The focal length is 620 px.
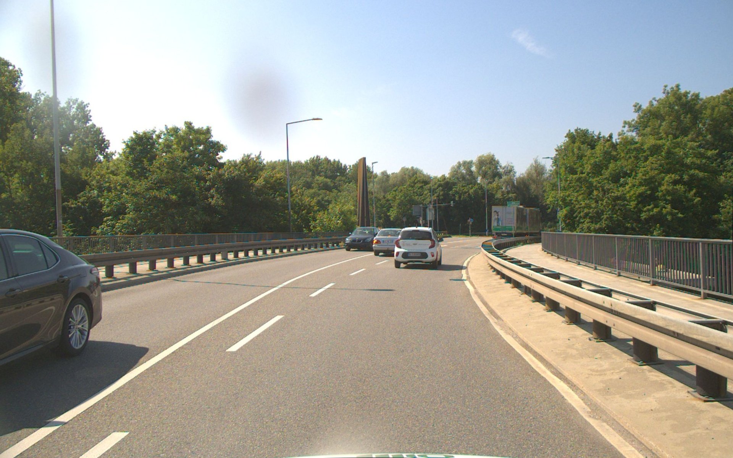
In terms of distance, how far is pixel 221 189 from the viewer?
4179 centimetres

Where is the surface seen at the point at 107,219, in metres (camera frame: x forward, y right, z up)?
(46.96, -20.23, 0.40)

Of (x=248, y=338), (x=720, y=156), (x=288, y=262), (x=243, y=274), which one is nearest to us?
(x=248, y=338)

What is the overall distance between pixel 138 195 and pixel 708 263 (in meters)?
35.5

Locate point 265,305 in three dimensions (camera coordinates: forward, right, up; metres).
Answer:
(12.20, -2.11, -1.51)

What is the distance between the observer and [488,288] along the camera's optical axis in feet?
48.6

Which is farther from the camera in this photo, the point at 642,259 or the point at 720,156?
the point at 720,156

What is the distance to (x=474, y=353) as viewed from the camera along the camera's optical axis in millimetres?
7727

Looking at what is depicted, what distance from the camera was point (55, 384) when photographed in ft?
20.0

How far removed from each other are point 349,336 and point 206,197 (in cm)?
3518

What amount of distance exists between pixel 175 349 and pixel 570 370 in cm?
480

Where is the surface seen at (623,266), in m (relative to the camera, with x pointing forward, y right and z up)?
(15.14, 6.17, -0.97)

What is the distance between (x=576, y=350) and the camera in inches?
287

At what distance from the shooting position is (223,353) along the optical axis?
766 cm

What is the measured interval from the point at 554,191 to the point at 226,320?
207 feet

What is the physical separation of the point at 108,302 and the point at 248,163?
3959cm

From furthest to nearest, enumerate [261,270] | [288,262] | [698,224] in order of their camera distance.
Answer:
[698,224] > [288,262] > [261,270]

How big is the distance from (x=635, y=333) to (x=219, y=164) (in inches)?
1692

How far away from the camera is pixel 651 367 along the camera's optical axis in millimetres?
6227

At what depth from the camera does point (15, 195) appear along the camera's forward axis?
49.2 metres

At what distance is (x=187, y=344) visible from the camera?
812cm

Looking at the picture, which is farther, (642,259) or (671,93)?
(671,93)

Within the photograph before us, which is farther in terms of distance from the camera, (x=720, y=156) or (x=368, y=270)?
(x=720, y=156)
